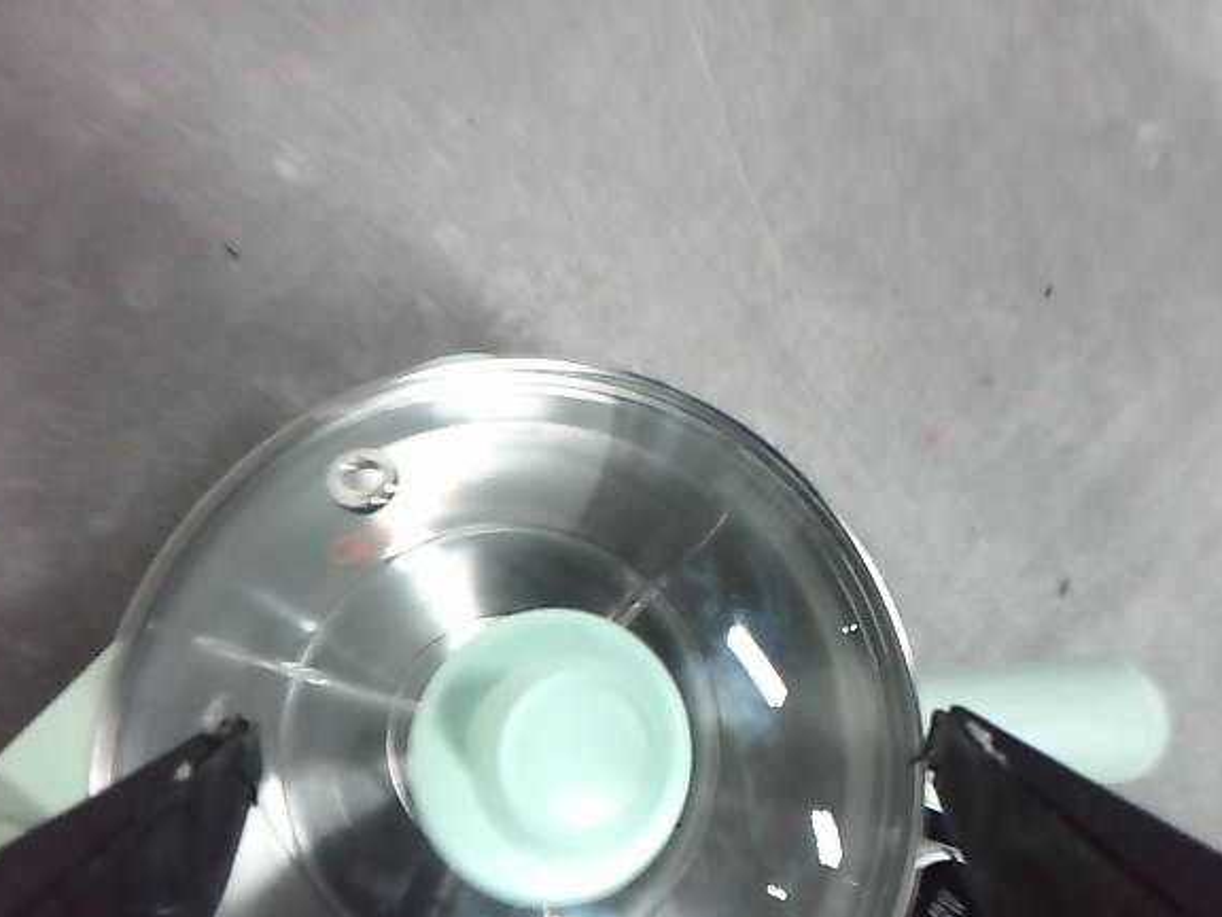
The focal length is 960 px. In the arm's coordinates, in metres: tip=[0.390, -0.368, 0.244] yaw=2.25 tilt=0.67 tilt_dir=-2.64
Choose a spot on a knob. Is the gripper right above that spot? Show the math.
Knob: pixel (548, 752)
Going straight down, the gripper lands at: (583, 752)
Gap right in the image ≈ -0.005 m
Gap up in the image ≈ 0.000 m
Image right, in the arm's axes = (cos(yaw), sin(yaw)) = (cos(2.25), sin(2.25)) = (-0.628, 0.778)
Image up, in the arm's axes = (-sin(yaw), cos(yaw)) = (-0.778, -0.628)
Move = gap right × image right + gap up × image up = -0.005 × (-0.628, 0.778) + 0.000 × (-0.778, -0.628) = (0.003, -0.004) m
Target = tip + move = (0.390, -0.368) + (0.003, -0.004) = (0.393, -0.372) m
Distance to move = √(0.003² + (-0.004)²) = 0.005 m
Lined up (within 0.02 m)? 0.005 < 0.02, so yes
